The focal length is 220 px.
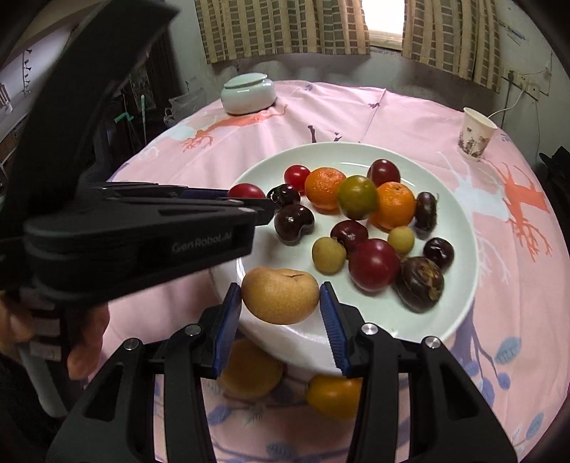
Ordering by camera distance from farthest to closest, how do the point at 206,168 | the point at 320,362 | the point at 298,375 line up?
the point at 206,168 → the point at 298,375 → the point at 320,362

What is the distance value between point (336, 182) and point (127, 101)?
2047 millimetres

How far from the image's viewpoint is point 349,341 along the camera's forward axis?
2.77 inches

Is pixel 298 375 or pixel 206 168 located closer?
pixel 298 375

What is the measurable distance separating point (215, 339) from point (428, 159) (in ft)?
1.205

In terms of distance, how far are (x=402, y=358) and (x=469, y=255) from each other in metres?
0.151

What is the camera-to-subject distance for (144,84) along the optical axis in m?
1.088

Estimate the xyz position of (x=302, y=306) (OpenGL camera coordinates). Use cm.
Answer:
(1.0, -3.7, -10.6)

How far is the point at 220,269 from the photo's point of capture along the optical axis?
17.4 centimetres

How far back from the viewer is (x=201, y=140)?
401mm

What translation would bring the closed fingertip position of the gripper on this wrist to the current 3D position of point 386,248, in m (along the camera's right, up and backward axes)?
(0.075, 0.025, -0.018)

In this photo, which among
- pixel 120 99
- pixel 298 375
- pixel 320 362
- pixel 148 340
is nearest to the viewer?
pixel 320 362

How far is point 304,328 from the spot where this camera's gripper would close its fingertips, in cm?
4.7

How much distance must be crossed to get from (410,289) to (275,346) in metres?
0.103

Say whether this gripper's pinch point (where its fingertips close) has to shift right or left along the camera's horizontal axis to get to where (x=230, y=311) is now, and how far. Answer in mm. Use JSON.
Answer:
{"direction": "left", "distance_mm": 24}

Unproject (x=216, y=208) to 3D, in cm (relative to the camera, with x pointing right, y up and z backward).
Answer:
(-2.5, 0.9, -7.9)

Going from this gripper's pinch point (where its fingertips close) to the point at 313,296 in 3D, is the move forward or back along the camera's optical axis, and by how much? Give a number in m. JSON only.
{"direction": "back", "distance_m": 0.019}

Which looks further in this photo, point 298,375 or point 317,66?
point 317,66

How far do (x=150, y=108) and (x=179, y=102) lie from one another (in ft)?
2.050

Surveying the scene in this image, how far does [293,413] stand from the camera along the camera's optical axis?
0.384 feet

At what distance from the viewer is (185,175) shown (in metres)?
0.321

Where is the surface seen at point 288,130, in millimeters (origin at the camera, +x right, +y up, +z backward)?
(11, 188, -371)

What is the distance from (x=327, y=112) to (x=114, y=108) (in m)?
1.924

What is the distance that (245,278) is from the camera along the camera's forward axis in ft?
0.380

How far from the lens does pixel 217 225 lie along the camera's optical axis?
0.069m

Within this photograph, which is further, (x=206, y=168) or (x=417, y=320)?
(x=206, y=168)

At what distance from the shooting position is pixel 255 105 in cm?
44.7
